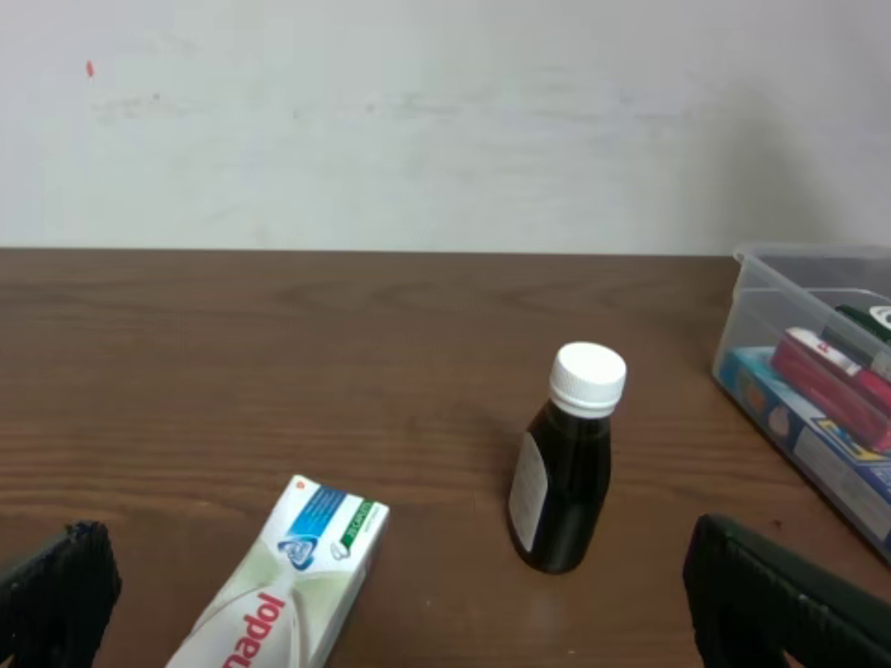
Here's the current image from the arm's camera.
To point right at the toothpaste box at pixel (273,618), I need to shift 0.044 m to the left and 0.132 m down.
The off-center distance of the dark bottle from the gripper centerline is 0.078 m to the right.
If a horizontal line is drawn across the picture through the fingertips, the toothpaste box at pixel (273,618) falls below it.
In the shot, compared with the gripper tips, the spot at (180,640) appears lower.
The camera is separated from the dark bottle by 0.268 m.
